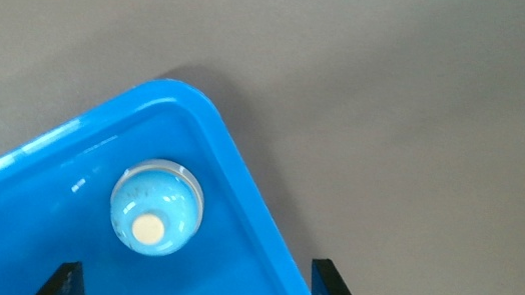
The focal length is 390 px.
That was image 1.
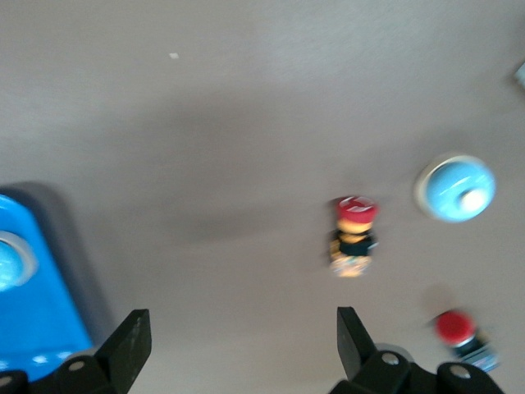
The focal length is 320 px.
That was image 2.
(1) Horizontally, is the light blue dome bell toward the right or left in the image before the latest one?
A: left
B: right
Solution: A: left
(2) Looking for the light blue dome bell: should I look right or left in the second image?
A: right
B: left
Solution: A: right
